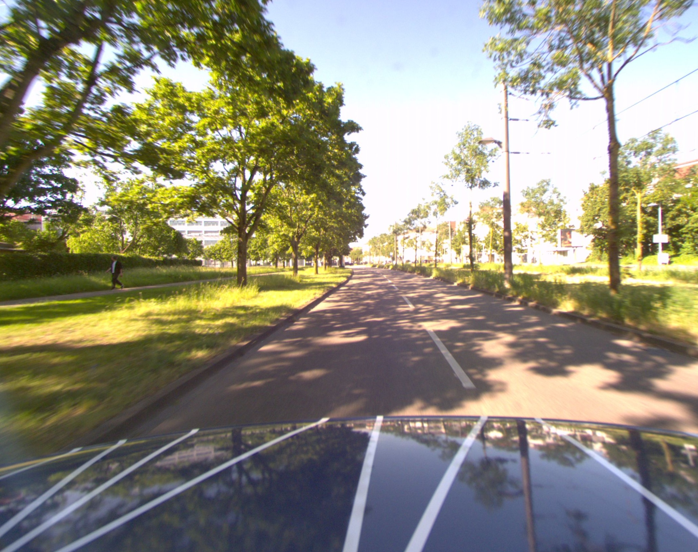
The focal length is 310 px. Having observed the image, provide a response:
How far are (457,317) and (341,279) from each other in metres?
15.5

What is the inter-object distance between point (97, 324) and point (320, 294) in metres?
7.21

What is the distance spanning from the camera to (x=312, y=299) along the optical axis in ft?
39.4

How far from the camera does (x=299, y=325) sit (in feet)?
27.5

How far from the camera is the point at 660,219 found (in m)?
26.5

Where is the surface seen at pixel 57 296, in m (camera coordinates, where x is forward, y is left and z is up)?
(14.95, 12.49, -0.87)

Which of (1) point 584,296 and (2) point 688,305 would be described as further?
(1) point 584,296

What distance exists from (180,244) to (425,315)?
66.7 m

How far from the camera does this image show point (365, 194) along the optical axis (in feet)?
109

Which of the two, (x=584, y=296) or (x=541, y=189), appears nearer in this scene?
(x=584, y=296)

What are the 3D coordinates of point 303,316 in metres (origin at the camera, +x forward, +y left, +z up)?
(9.65, 1.29, -1.22)

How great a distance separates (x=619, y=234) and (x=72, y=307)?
1602 cm

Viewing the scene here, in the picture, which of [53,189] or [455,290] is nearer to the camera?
[455,290]

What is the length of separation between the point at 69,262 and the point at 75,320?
24.3 metres

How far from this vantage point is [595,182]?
36.2 metres

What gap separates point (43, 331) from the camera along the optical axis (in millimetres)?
7865

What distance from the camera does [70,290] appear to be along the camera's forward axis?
52.2 ft

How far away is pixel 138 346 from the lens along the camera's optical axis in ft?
20.6

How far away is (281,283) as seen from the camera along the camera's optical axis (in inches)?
667

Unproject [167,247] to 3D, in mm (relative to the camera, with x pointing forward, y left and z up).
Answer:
(53085, 28669, 4646)

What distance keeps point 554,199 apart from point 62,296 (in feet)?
107

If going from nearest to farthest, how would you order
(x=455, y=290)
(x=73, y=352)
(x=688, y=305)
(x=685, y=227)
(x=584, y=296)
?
1. (x=688, y=305)
2. (x=73, y=352)
3. (x=584, y=296)
4. (x=455, y=290)
5. (x=685, y=227)

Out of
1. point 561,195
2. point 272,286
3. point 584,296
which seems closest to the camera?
point 584,296
